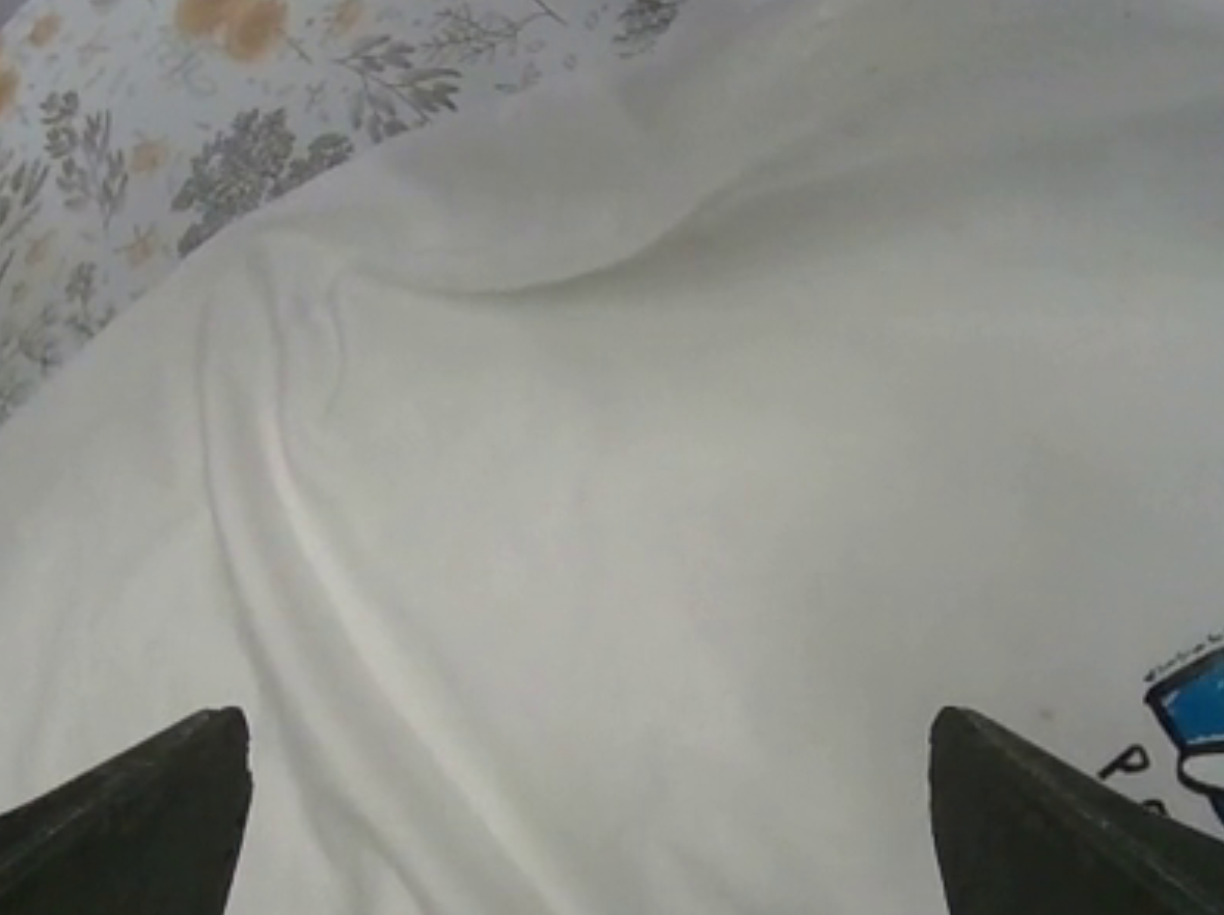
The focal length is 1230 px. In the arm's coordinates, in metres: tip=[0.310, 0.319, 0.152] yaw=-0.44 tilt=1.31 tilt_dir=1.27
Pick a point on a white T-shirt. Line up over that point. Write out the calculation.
White T-shirt: at (1054, 334)
Where the gripper would land: (880, 889)
Offset right in the picture ≈ 0.051 m
Offset up in the picture ≈ 0.119 m
Picture right, in the arm's axes = (cos(yaw), sin(yaw)) = (cos(-0.44), sin(-0.44)) = (0.905, -0.426)
Picture up, in the arm's axes = (-sin(yaw), cos(yaw)) = (0.426, 0.905)
Move = offset right × picture right + offset up × picture up = 0.051 × (0.905, -0.426) + 0.119 × (0.426, 0.905) = (0.097, 0.086) m
Target = tip + move = (0.310, 0.319) + (0.097, 0.086) = (0.407, 0.405) m
Distance to move = √(0.097² + 0.086²) = 0.130 m
Lined up before the move (within 0.02 m)? 0.130 ≥ 0.02, so no
